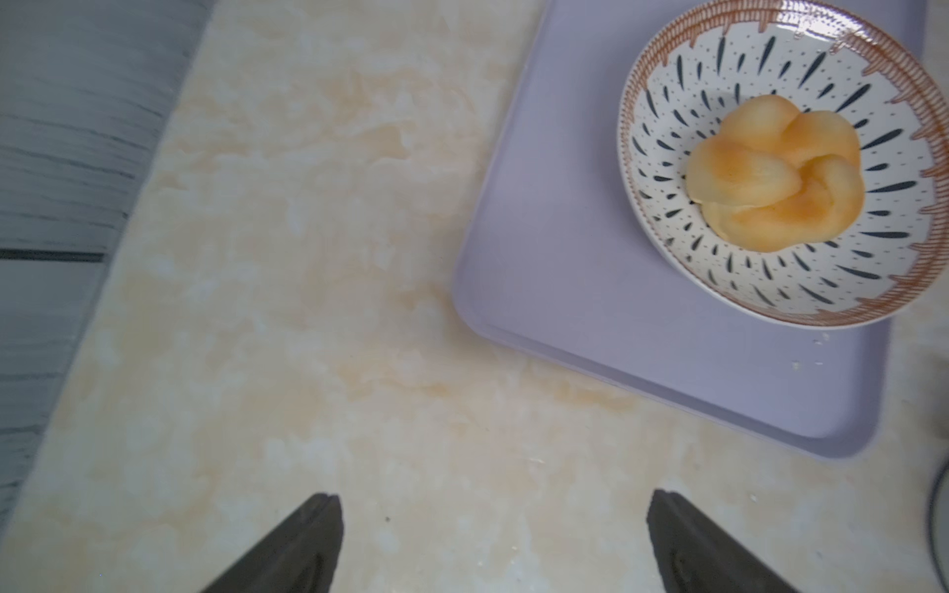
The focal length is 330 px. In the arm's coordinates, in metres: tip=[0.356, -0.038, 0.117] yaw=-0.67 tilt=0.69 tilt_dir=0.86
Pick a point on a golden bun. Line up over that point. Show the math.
Golden bun: pixel (775, 174)
Where the gripper would land: (478, 443)
Error right in the picture ≈ 0.155 m
Error up in the picture ≈ 0.132 m
Picture right, in the arm's axes = (cos(yaw), sin(yaw)) = (cos(-0.67), sin(-0.67)) = (0.784, -0.621)
Picture up, in the arm's axes = (-sin(yaw), cos(yaw)) = (0.621, 0.784)
Move = error right · picture right + error up · picture up = 0.155 · (0.784, -0.621) + 0.132 · (0.621, 0.784) = (0.203, 0.007) m
Goal = tip + move = (0.356, -0.038) + (0.203, 0.007) = (0.559, -0.031) m
Length of the move = √(0.203² + 0.007²) = 0.203 m
Lined up before the move (within 0.02 m)? 0.203 ≥ 0.02, so no
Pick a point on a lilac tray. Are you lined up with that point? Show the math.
Lilac tray: pixel (591, 308)
Where the gripper would land: (478, 443)
Error right in the picture ≈ 0.070 m
Error up in the picture ≈ 0.074 m
Picture right, in the arm's axes = (cos(yaw), sin(yaw)) = (cos(-0.67), sin(-0.67)) = (0.784, -0.621)
Picture up, in the arm's axes = (-sin(yaw), cos(yaw)) = (0.621, 0.784)
Move = error right · picture right + error up · picture up = 0.070 · (0.784, -0.621) + 0.074 · (0.621, 0.784) = (0.101, 0.015) m
Goal = tip + move = (0.356, -0.038) + (0.101, 0.015) = (0.457, -0.023) m
Length of the move = √(0.101² + 0.015²) = 0.102 m
Lined up (within 0.02 m)? 0.102 ≥ 0.02, so no
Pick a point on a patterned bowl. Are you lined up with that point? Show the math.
Patterned bowl: pixel (636, 103)
Where the gripper would land: (478, 443)
Error right in the picture ≈ 0.096 m
Error up in the picture ≈ 0.187 m
Picture right, in the arm's axes = (cos(yaw), sin(yaw)) = (cos(-0.67), sin(-0.67)) = (0.784, -0.621)
Picture up, in the arm's axes = (-sin(yaw), cos(yaw)) = (0.621, 0.784)
Move = error right · picture right + error up · picture up = 0.096 · (0.784, -0.621) + 0.187 · (0.621, 0.784) = (0.191, 0.087) m
Goal = tip + move = (0.356, -0.038) + (0.191, 0.087) = (0.547, 0.049) m
Length of the move = √(0.191² + 0.087²) = 0.210 m
Lined up (within 0.02 m)? 0.210 ≥ 0.02, so no
